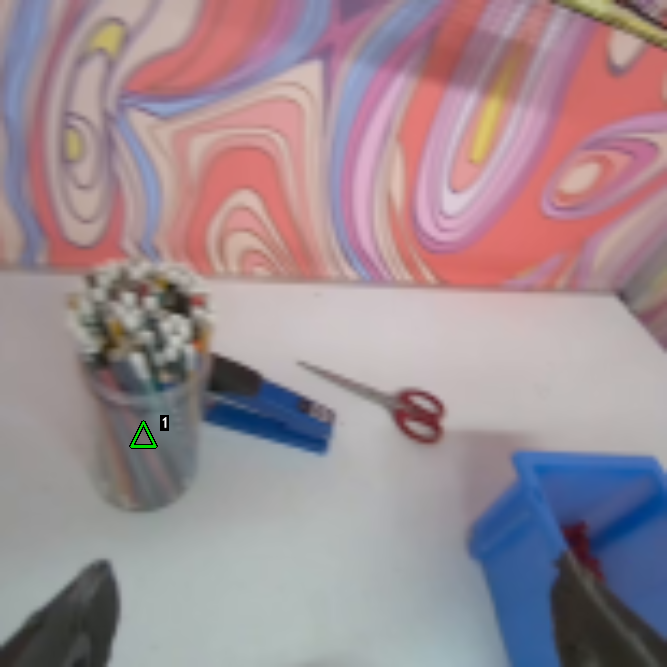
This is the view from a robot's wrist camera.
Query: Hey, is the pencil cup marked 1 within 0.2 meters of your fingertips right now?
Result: No
